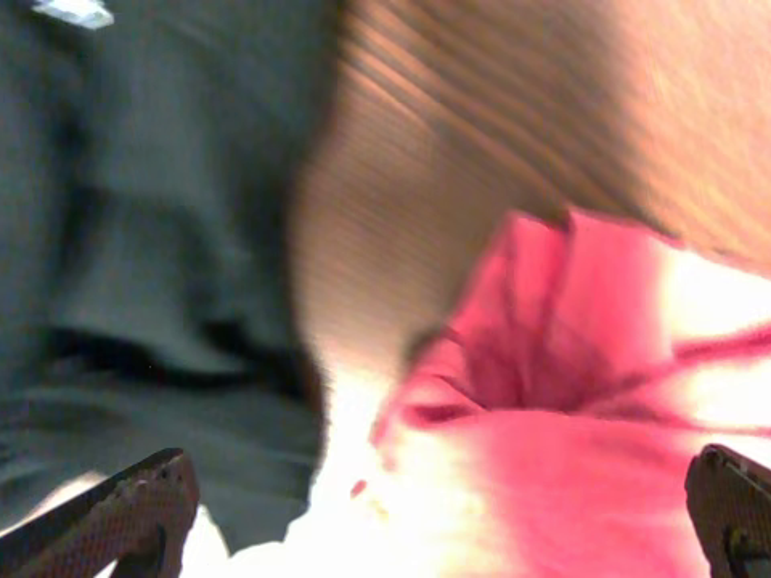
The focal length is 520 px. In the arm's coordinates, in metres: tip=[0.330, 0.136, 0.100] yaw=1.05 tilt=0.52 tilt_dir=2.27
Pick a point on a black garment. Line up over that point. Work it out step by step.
Black garment: at (121, 135)
Going straight down, the gripper lands at: (386, 382)
Error right in the picture ~ -0.093 m
Error up in the picture ~ 0.088 m
Picture right, in the arm's axes = (cos(yaw), sin(yaw)) = (cos(1.05), sin(1.05)) = (0.498, 0.867)
Picture up, in the arm's axes = (-sin(yaw), cos(yaw)) = (-0.867, 0.498)
Move = error right * picture right + error up * picture up = -0.093 * (0.498, 0.867) + 0.088 * (-0.867, 0.498) = (-0.123, -0.037) m
New position = tip + move = (0.330, 0.136) + (-0.123, -0.037) = (0.207, 0.099) m
Distance to move = sqrt((-0.123)**2 + (-0.037)**2) = 0.128 m
Lined up before moving (within 0.02 m)? 0.128 >= 0.02, so no
